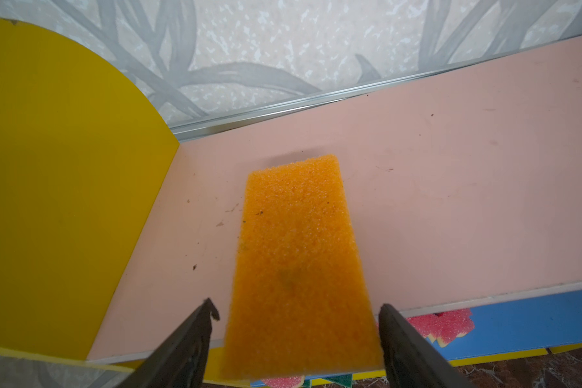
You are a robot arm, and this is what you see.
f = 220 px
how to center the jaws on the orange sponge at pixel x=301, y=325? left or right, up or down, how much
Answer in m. To center the orange sponge at pixel x=301, y=325 on the tool axis, the gripper moves 0.003 m to the right and 0.002 m down.
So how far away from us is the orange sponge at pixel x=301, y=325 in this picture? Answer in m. The camera depth at the orange sponge at pixel x=301, y=325 is 0.093 m.
